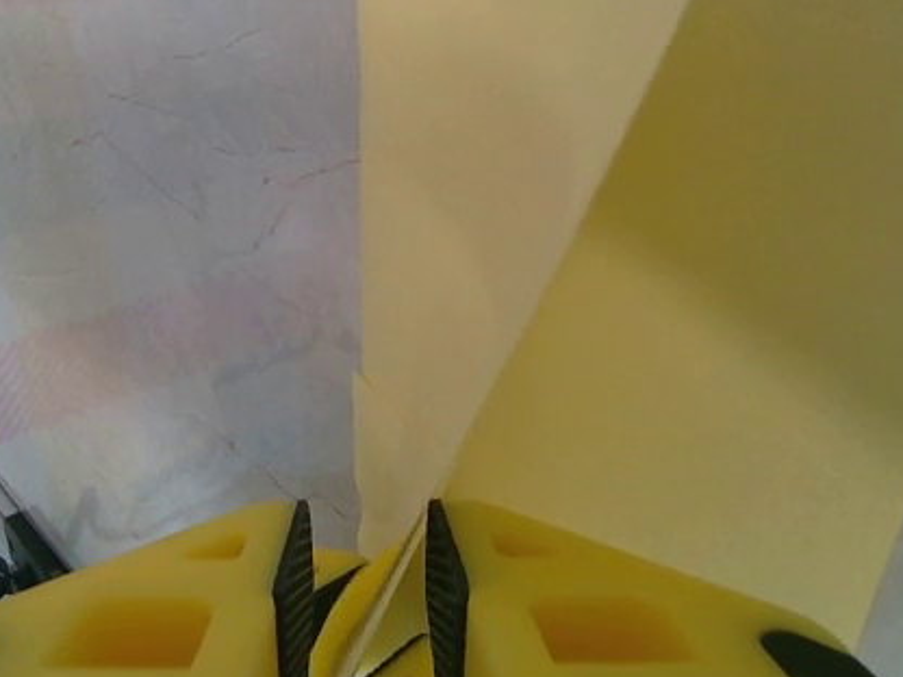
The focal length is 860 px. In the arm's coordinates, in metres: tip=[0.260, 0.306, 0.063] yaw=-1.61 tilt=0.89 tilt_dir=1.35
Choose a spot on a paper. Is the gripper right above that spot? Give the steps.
Paper: at (723, 391)
Spot straight below the gripper: (644, 387)
Gap right in the image ≈ 0.012 m
Gap up in the image ≈ 0.003 m
Image right, in the arm's axes = (cos(yaw), sin(yaw)) = (cos(-1.61), sin(-1.61)) = (-0.039, -0.999)
Image up, in the arm's axes = (-sin(yaw), cos(yaw)) = (0.999, -0.039)
Move = gap right × image right + gap up × image up = 0.012 × (-0.039, -0.999) + 0.003 × (0.999, -0.039) = (0.003, -0.012) m
Target = tip + move = (0.260, 0.306) + (0.003, -0.012) = (0.263, 0.294) m
Distance to move = √(0.003² + (-0.012)²) = 0.012 m
Lined up (within 0.02 m)? 0.012 < 0.02, so yes
